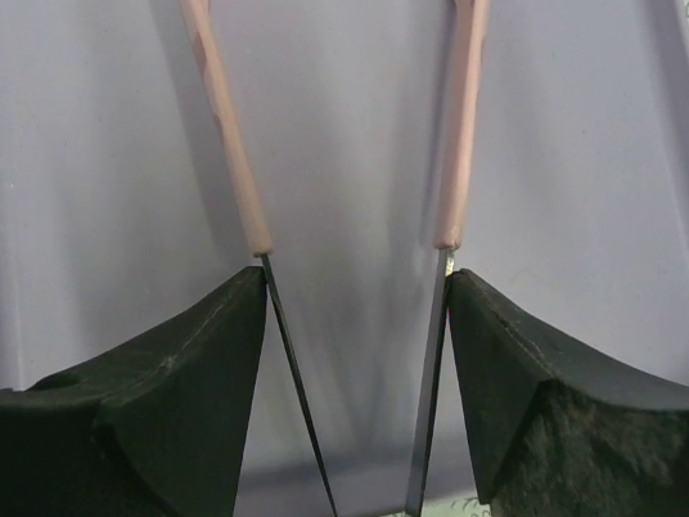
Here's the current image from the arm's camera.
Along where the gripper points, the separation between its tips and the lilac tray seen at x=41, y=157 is 3 cm.
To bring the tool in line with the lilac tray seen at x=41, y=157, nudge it left.
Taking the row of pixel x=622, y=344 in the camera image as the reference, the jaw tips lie above it.
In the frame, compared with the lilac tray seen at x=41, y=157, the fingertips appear lower.
